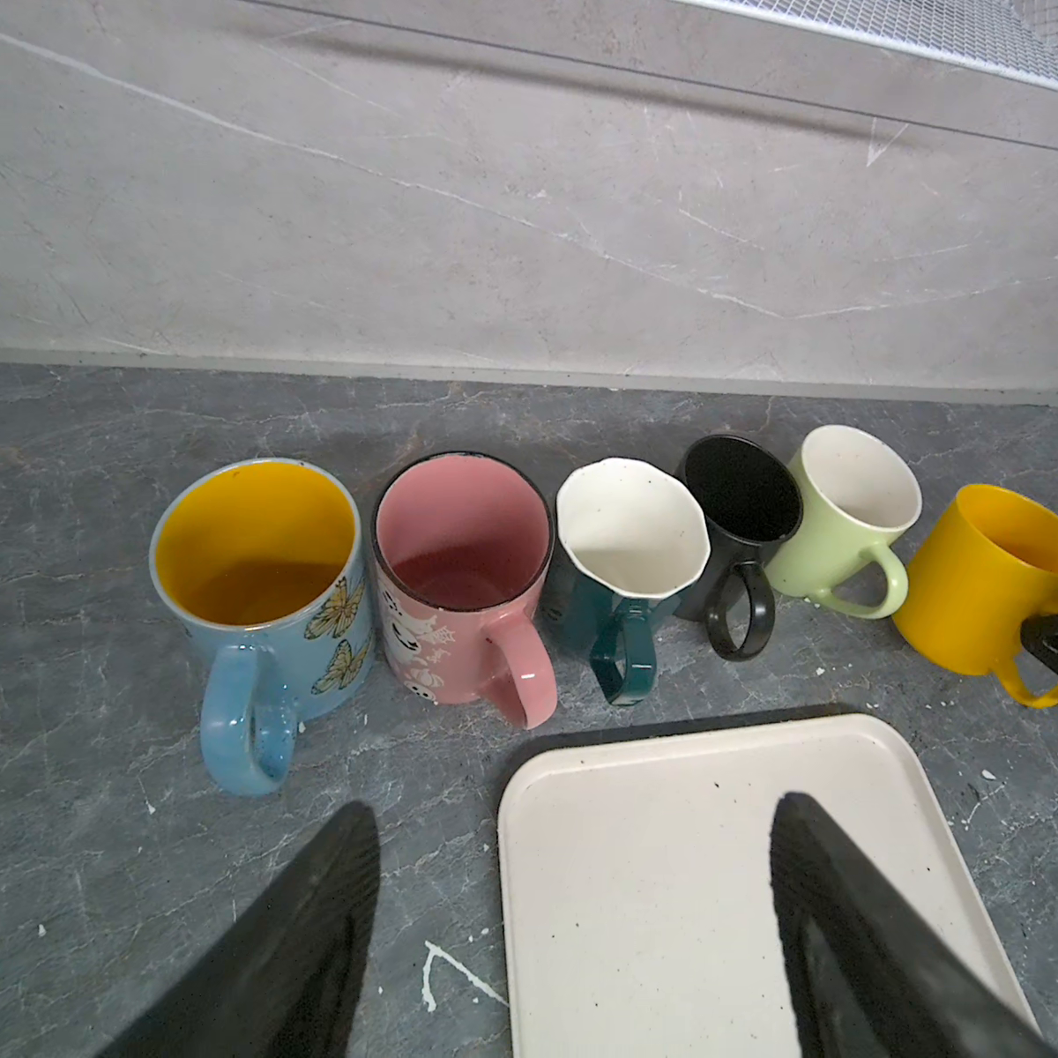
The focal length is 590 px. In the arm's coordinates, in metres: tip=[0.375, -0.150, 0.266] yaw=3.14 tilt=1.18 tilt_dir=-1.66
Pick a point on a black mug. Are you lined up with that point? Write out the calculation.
Black mug: at (739, 479)
Going straight down, the gripper lands at: (468, 978)
Offset right in the image ≈ 0.151 m
Offset up in the image ≈ 0.248 m
Image right, in the arm's axes = (cos(yaw), sin(yaw)) = (cos(3.14), sin(3.14)) = (-1.000, 0.002)
Image up, in the arm's axes = (-sin(yaw), cos(yaw)) = (-0.002, -1.000)
Move = offset right × image right + offset up × image up = 0.151 × (-1.000, 0.002) + 0.248 × (-0.002, -1.000) = (-0.151, -0.248) m
Target = tip + move = (0.375, -0.150) + (-0.151, -0.248) = (0.224, -0.398) m
Length of the move = √((-0.151)² + (-0.248)²) = 0.290 m
Lined up (within 0.02 m)? 0.290 ≥ 0.02, so no
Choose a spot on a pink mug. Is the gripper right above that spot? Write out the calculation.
Pink mug: at (463, 545)
Going straight down, the gripper lands at: (468, 978)
Offset right in the image ≈ -0.026 m
Offset up in the image ≈ 0.187 m
Image right, in the arm's axes = (cos(yaw), sin(yaw)) = (cos(3.14), sin(3.14)) = (-1.000, 0.002)
Image up, in the arm's axes = (-sin(yaw), cos(yaw)) = (-0.002, -1.000)
Move = offset right × image right + offset up × image up = -0.026 × (-1.000, 0.002) + 0.187 × (-0.002, -1.000) = (0.026, -0.187) m
Target = tip + move = (0.375, -0.150) + (0.026, -0.187) = (0.401, -0.337) m
Length of the move = √(0.026² + (-0.187)²) = 0.189 m
Lined up (within 0.02 m)? 0.189 ≥ 0.02, so no
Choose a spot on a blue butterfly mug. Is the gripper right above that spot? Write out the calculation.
Blue butterfly mug: at (257, 548)
Going straight down, the gripper lands at: (468, 978)
Offset right in the image ≈ -0.132 m
Offset up in the image ≈ 0.164 m
Image right, in the arm's axes = (cos(yaw), sin(yaw)) = (cos(3.14), sin(3.14)) = (-1.000, 0.002)
Image up, in the arm's axes = (-sin(yaw), cos(yaw)) = (-0.002, -1.000)
Move = offset right × image right + offset up × image up = -0.132 × (-1.000, 0.002) + 0.164 × (-0.002, -1.000) = (0.132, -0.164) m
Target = tip + move = (0.375, -0.150) + (0.132, -0.164) = (0.507, -0.314) m
Length of the move = √(0.132² + (-0.164)²) = 0.211 m
Lined up (within 0.02 m)? 0.211 ≥ 0.02, so no
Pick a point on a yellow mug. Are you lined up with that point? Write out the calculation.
Yellow mug: at (1003, 563)
Going straight down, the gripper lands at: (468, 978)
Offset right in the image ≈ 0.286 m
Offset up in the image ≈ 0.173 m
Image right, in the arm's axes = (cos(yaw), sin(yaw)) = (cos(3.14), sin(3.14)) = (-1.000, 0.002)
Image up, in the arm's axes = (-sin(yaw), cos(yaw)) = (-0.002, -1.000)
Move = offset right × image right + offset up × image up = 0.286 × (-1.000, 0.002) + 0.173 × (-0.002, -1.000) = (-0.286, -0.172) m
Target = tip + move = (0.375, -0.150) + (-0.286, -0.172) = (0.089, -0.322) m
Length of the move = √((-0.286)² + (-0.172)²) = 0.334 m
Lined up (within 0.02 m)? 0.334 ≥ 0.02, so no
